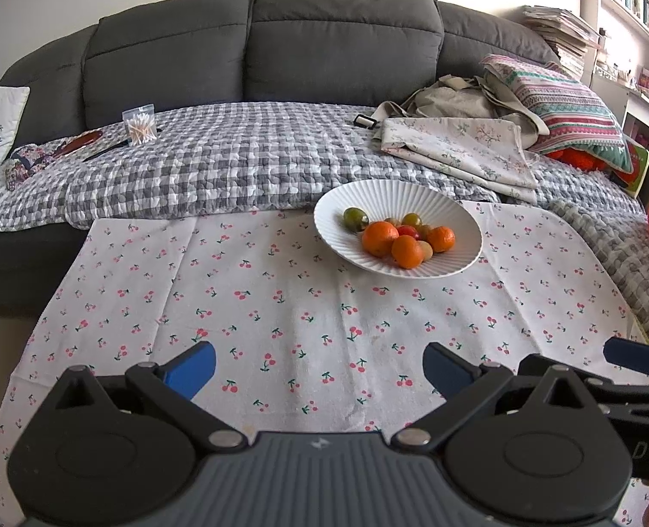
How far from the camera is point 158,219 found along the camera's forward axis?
0.443 m

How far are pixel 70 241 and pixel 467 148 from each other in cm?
75.2

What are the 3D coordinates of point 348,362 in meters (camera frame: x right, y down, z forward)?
(0.022, 0.090, 0.281)

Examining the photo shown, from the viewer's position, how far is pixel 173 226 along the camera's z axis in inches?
17.01

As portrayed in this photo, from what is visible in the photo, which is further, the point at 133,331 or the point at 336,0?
the point at 336,0

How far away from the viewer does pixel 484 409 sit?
70 mm

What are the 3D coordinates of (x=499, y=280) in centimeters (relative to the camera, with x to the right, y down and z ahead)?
(22.4, 2.1, 36.5)

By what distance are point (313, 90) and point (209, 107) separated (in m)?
0.296

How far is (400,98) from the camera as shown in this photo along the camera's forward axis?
0.815 m

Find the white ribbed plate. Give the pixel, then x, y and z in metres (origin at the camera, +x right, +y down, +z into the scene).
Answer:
[398, 196], at (0.110, -0.100, 0.459)

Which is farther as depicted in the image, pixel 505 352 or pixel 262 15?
pixel 262 15

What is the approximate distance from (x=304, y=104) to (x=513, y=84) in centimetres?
56.9

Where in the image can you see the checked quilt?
(236, 161)

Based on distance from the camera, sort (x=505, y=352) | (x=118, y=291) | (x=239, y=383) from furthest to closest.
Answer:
(x=118, y=291), (x=505, y=352), (x=239, y=383)

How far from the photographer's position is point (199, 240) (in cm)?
41.3

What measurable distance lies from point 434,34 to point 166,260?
0.970m

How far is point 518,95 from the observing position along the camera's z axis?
1.975ft

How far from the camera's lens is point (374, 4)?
0.721m

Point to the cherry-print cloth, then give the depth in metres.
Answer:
[280, 307], 0.327 metres

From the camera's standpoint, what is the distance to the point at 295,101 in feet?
2.723
